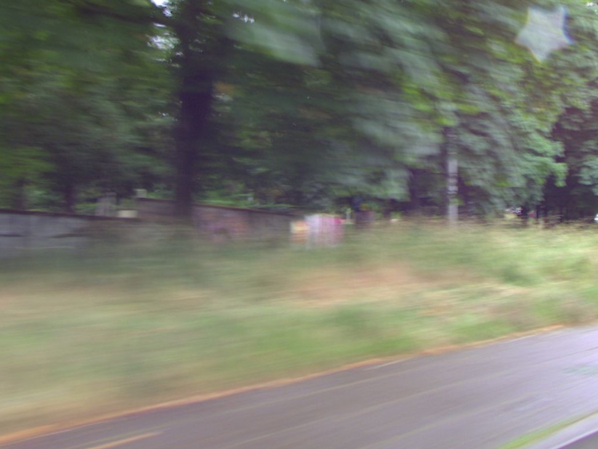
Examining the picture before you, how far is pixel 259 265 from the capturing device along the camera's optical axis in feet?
25.2

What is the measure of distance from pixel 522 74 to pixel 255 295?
1819cm

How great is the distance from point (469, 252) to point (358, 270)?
6.21 ft

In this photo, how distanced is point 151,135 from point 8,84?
557cm

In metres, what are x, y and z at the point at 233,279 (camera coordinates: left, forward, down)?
(0.73, 6.82, 0.59)

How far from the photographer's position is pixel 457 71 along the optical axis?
30.1 ft

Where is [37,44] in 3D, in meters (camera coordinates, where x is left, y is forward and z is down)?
(2.49, 5.74, -1.65)

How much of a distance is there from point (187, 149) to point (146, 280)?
4600 mm

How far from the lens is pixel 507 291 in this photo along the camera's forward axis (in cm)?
850

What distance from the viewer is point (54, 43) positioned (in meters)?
5.80

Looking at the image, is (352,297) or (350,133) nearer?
(352,297)

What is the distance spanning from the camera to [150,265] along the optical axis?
6.92 metres

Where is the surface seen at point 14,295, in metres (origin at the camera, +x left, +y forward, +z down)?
(2.66, 5.68, 0.63)

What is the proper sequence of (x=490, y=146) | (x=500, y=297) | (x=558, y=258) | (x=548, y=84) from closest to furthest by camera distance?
(x=500, y=297), (x=558, y=258), (x=490, y=146), (x=548, y=84)

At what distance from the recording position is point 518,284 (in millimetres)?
9214

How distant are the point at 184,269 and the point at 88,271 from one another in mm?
1090

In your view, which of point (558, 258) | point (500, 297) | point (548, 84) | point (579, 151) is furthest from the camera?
point (579, 151)

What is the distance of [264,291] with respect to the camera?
6864mm

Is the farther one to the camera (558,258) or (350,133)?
(558,258)

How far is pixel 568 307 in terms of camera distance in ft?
26.2

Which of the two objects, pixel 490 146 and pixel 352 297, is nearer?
pixel 352 297

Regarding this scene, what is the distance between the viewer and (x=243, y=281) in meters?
6.88

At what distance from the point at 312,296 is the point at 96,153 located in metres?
21.0
